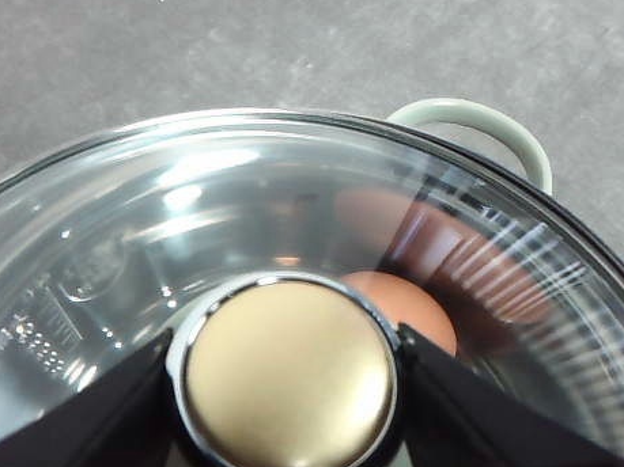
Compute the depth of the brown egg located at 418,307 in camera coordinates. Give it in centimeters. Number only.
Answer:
23.5
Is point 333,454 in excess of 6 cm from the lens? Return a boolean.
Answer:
True
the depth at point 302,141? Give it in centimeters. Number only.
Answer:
21.8
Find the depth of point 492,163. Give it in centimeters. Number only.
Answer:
21.0
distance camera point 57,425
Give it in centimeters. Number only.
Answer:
8.8
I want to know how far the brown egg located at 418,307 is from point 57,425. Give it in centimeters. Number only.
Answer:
16.6
